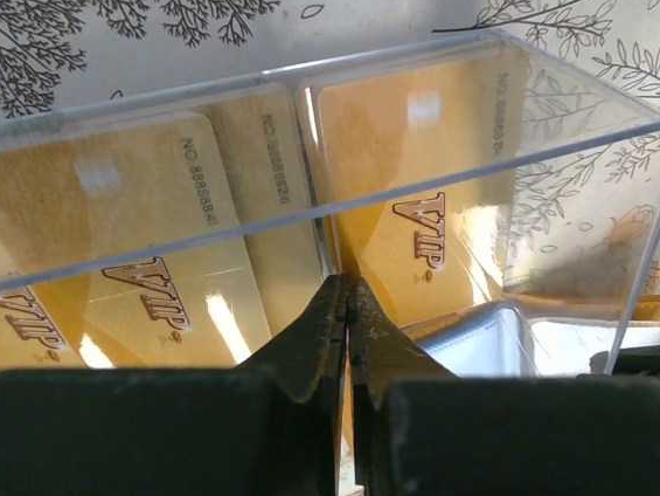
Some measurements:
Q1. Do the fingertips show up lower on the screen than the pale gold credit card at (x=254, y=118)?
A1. Yes.

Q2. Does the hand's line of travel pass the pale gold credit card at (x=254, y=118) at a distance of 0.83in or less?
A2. No

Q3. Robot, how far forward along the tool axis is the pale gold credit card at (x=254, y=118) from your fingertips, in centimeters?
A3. That'd be 2cm.

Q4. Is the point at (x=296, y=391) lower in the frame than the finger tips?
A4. Yes.

